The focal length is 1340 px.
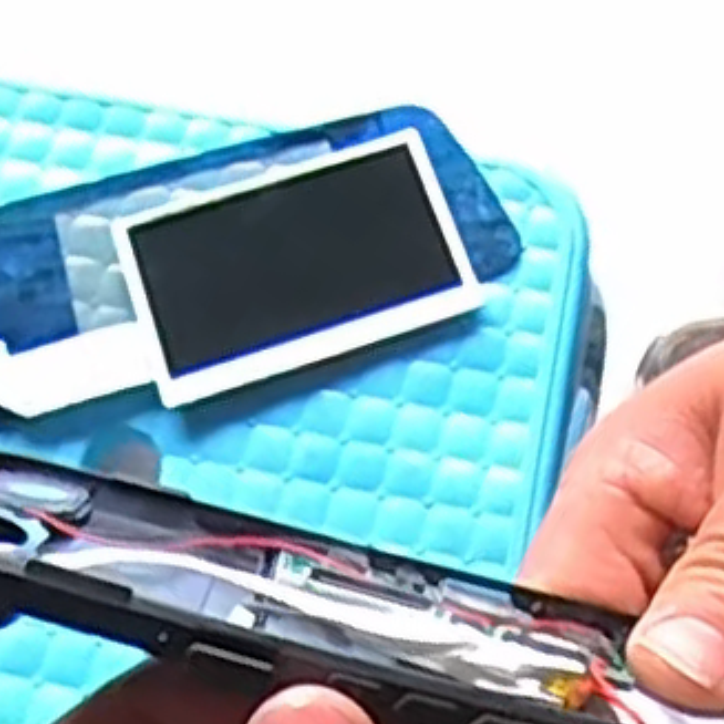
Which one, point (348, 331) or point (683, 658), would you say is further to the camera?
point (348, 331)

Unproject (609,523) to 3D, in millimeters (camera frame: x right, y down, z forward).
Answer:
(51, 33, 276)

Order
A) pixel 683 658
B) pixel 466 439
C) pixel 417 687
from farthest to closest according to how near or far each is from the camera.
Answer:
pixel 466 439 → pixel 683 658 → pixel 417 687

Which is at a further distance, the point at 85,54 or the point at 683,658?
the point at 85,54

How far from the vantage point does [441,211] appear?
1.421 ft

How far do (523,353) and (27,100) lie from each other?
0.627 ft

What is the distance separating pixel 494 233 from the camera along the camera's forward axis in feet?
1.433

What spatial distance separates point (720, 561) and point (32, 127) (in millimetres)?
294

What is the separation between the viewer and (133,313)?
1.405ft

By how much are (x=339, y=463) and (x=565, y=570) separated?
0.498 feet

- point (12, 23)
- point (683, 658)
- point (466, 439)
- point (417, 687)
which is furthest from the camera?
point (12, 23)

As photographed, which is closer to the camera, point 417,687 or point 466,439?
point 417,687

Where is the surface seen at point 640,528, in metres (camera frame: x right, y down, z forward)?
(0.058, 0.034, 0.276)

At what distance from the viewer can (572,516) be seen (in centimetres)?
28.0

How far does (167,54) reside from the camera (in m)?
1.628

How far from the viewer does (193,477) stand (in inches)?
16.40

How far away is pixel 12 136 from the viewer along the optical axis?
0.457 meters

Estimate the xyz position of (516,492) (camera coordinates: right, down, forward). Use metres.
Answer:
(0.048, 0.040, 0.413)

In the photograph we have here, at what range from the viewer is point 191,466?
0.417 meters

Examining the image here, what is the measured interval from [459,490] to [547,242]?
87 mm

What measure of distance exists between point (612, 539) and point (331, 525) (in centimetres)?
15.1

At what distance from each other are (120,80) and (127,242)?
4.194ft

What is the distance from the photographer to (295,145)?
1.473ft
